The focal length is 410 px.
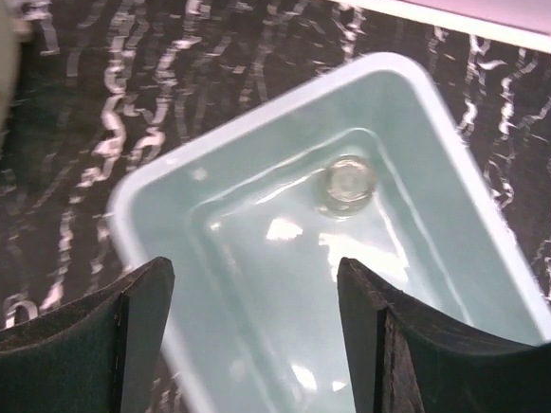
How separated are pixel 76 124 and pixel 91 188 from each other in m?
0.068

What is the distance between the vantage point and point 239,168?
1.029ft

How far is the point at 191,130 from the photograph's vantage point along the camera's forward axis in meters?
0.405

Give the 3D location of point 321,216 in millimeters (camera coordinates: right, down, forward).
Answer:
(42, 9, 381)

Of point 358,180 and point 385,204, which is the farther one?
point 385,204

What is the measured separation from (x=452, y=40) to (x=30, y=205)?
1.460 ft

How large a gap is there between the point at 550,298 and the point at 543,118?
6.53 inches

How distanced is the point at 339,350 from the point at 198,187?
19.8 cm

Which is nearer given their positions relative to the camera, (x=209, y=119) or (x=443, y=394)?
(x=443, y=394)

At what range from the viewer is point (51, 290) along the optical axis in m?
0.404

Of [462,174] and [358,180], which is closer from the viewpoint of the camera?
[462,174]

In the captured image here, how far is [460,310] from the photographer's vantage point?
338mm

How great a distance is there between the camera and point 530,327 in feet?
0.785

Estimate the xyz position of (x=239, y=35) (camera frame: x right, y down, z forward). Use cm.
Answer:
(-3.5, -16.9, 40.9)

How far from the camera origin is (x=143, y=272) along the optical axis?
0.123 m

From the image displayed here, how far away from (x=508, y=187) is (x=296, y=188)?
0.196 metres

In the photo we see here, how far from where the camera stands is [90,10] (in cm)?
42.3

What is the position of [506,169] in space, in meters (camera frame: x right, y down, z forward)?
(0.214, -0.035, 0.380)

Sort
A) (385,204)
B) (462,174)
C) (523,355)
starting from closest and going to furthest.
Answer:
(523,355) < (462,174) < (385,204)

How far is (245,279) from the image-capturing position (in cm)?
38.6

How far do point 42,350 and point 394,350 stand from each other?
0.064m

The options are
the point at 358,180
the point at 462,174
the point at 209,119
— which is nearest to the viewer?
the point at 462,174

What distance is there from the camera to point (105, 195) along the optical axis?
40.7 cm
